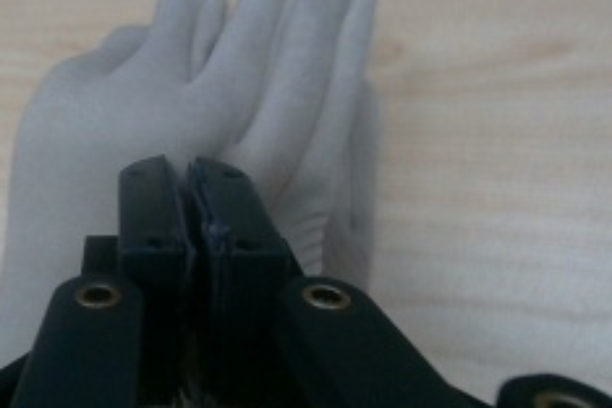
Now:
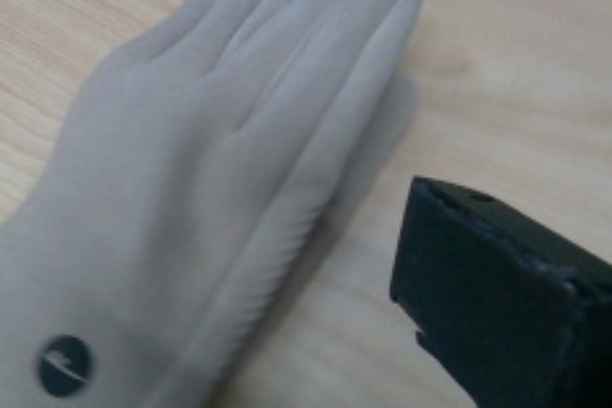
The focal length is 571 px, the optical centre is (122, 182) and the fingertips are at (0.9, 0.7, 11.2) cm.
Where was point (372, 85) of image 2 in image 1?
[357, 68]
